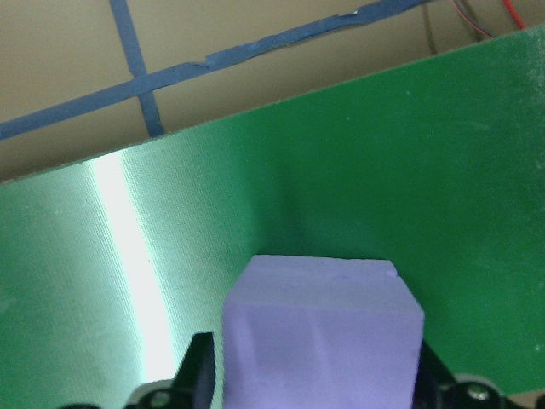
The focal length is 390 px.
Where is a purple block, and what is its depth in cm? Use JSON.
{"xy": [322, 332], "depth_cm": 12.6}
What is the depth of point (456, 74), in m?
0.15
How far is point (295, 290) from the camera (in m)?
0.14
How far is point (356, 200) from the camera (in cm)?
16.5
